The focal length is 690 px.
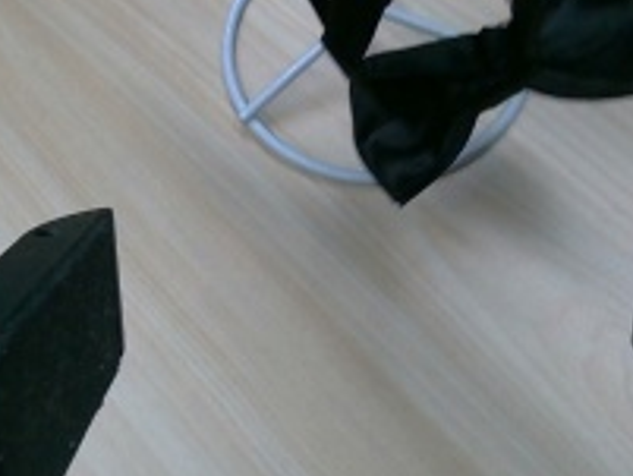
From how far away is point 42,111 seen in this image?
0.30 meters

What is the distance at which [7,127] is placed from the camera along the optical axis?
303mm

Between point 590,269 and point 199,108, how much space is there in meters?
0.17

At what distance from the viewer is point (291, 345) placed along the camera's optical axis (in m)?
0.26

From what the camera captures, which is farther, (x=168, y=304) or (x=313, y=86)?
(x=313, y=86)

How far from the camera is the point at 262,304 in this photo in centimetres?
26.7

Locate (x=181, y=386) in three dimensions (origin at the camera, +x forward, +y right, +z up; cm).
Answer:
(25.9, -5.1, -5.5)

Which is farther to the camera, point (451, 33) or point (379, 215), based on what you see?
point (451, 33)

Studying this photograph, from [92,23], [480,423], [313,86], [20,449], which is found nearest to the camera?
[20,449]

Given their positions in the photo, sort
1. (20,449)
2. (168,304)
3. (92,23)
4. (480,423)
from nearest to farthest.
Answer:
(20,449) → (480,423) → (168,304) → (92,23)

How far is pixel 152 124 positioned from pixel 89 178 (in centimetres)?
3.5

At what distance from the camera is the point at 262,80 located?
30.0 cm

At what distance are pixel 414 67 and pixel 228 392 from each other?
137mm

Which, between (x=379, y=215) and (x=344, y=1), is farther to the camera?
(x=379, y=215)

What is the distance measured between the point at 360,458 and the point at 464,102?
0.427 feet

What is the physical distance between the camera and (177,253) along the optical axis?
27.7cm

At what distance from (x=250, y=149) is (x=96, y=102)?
0.08m

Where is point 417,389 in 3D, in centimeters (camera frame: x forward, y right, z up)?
(25.3, 3.7, -5.5)

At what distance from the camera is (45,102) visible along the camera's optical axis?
12.02 inches

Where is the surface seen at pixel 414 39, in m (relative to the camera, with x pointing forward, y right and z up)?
(0.301, 0.044, 0.089)

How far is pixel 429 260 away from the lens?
0.878 feet

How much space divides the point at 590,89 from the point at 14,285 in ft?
0.57

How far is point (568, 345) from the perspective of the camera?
0.833ft
